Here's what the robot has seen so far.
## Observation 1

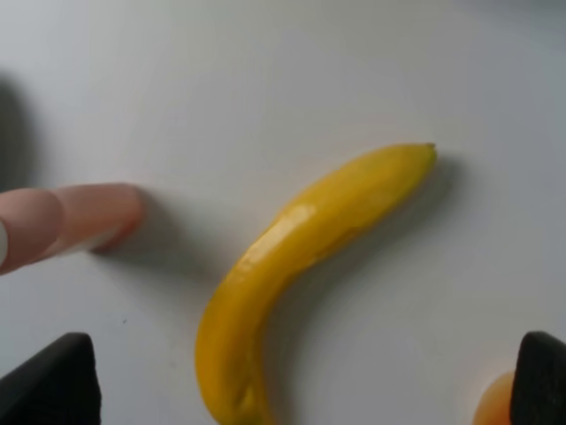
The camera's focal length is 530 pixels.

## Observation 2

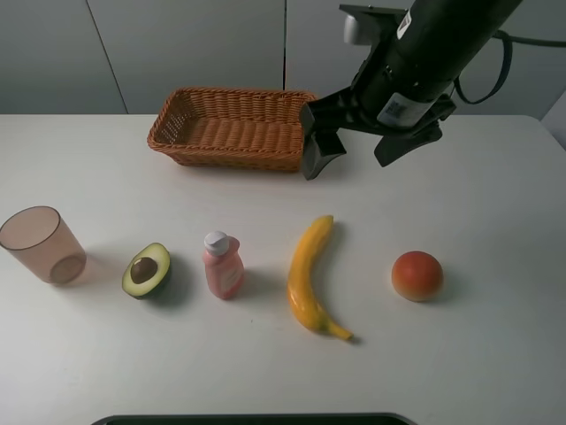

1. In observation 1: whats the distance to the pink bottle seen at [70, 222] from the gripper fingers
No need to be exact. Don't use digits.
Sixteen centimetres.
